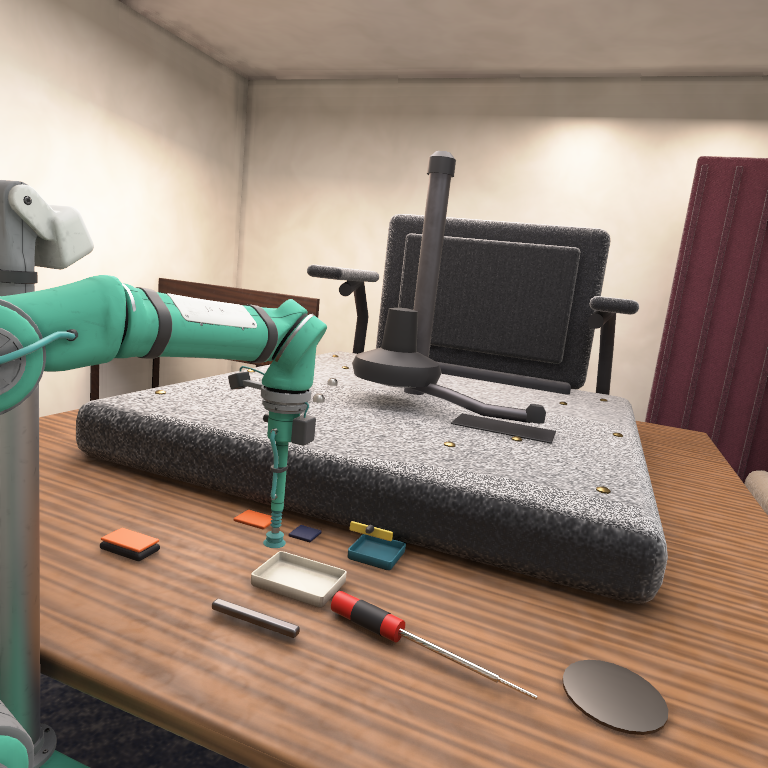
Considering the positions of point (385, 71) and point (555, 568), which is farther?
point (385, 71)

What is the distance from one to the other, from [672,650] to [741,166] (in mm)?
2883

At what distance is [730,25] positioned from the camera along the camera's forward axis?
275.9cm

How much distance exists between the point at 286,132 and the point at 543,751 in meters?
4.463

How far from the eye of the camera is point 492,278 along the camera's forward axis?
255.5 centimetres

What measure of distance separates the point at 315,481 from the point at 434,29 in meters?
2.926

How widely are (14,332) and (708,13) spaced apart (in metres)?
3.295

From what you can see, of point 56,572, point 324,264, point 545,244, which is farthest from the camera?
point 324,264

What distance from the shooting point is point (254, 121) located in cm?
446.0

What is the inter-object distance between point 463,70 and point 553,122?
0.672 meters

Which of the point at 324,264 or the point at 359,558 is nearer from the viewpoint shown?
the point at 359,558

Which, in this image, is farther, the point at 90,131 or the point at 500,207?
the point at 500,207

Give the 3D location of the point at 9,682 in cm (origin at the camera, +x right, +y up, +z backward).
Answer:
(-46.7, -37.2, -72.0)

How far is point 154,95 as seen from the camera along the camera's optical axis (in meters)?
3.599

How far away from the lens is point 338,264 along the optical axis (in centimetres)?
437.9

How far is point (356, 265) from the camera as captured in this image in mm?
4329

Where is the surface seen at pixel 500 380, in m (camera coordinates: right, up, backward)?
(0.485, 0.015, -2.403)

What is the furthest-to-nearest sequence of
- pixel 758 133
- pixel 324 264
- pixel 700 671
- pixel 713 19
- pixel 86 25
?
1. pixel 324 264
2. pixel 758 133
3. pixel 86 25
4. pixel 713 19
5. pixel 700 671

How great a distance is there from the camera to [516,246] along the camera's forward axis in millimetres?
2501

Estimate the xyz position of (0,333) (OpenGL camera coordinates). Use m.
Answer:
(-0.308, 0.041, -0.463)

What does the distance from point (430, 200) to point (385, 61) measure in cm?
237.8

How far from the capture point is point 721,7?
2.604 m

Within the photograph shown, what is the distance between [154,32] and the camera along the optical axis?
351.8 centimetres
